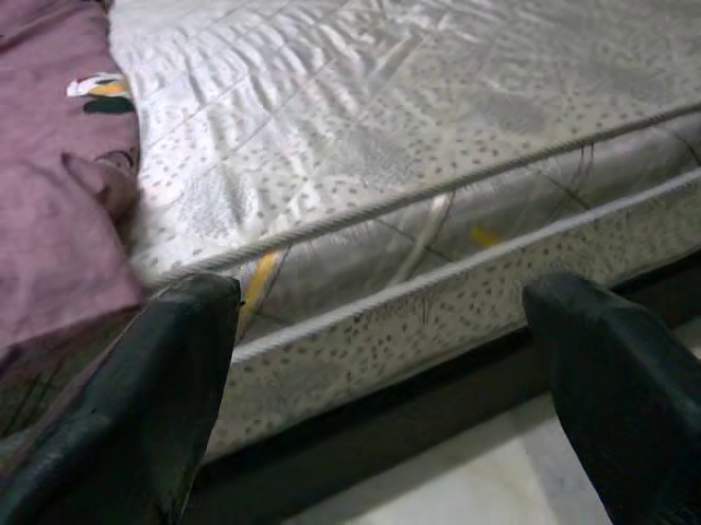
Point x=117, y=214 and point x=232, y=337: which one is nearer to the camera?
=> point x=232, y=337
Point x=275, y=261 and point x=605, y=97: which one is nearer to the camera?
=> point x=275, y=261
Point x=602, y=221 and point x=473, y=370: which one is nearer to the camera?
=> point x=602, y=221
How far apart are point x=605, y=97 and point x=117, y=214 in real space, point to point? [inches]
=> 18.6
